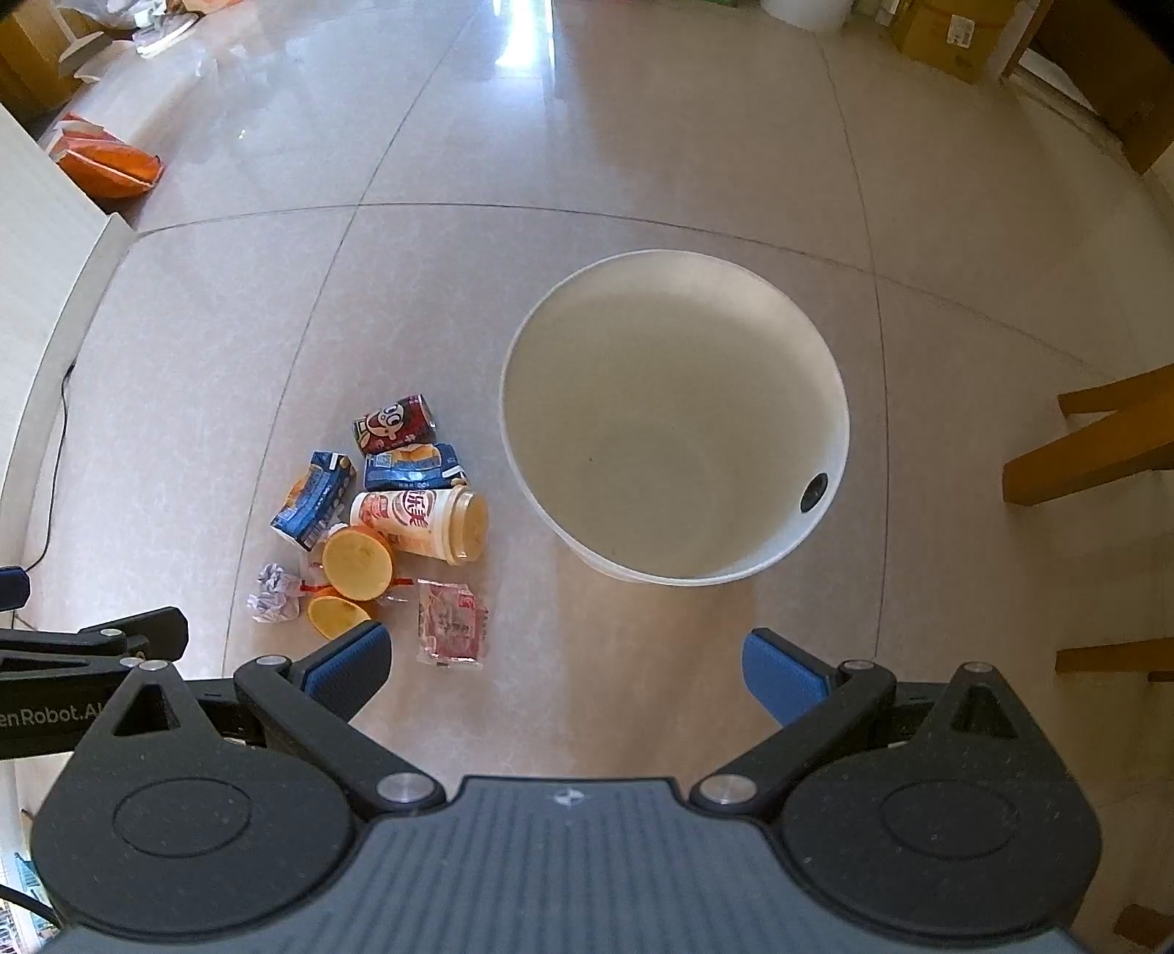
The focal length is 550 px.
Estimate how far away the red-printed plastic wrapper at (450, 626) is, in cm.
56.4
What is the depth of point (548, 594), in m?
0.543
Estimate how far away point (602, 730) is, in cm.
51.4
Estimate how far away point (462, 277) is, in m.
0.620
